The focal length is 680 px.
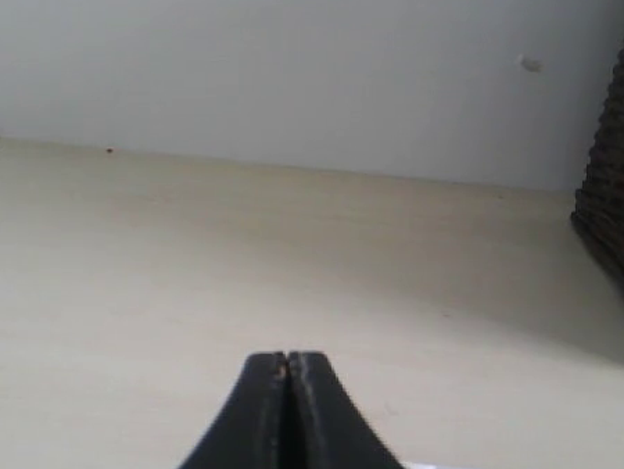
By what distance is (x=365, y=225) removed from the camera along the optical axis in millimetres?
591

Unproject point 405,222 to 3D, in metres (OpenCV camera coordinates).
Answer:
(0.082, -0.010, 0.602)

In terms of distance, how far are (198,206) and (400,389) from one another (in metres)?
0.265

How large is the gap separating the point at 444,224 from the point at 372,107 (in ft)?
0.432

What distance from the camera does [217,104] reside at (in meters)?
0.653

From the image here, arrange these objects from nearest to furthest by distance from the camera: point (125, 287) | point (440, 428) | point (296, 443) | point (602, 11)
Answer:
point (296, 443) < point (440, 428) < point (125, 287) < point (602, 11)

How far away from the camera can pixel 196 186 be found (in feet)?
2.067

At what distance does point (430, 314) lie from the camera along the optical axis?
0.484 metres

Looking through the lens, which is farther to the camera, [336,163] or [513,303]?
[336,163]

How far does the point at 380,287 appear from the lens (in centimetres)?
50.6

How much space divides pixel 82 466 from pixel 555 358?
0.968 feet

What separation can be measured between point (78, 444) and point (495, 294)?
30.8 cm

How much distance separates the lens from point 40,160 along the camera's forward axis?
2.133 ft

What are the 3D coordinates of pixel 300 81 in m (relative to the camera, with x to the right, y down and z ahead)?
(-0.011, -0.143, 0.636)

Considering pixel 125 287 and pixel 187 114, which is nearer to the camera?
pixel 125 287

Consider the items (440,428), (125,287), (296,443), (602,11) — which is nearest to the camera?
(296,443)

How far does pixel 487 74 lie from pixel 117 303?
383 mm

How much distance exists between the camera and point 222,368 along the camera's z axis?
1.357ft

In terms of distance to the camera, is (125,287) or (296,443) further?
(125,287)

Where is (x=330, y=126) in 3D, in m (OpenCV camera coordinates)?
(0.018, -0.104, 0.658)

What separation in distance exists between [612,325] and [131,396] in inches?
12.97

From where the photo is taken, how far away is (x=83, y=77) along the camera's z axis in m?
0.648

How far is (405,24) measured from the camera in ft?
1.977
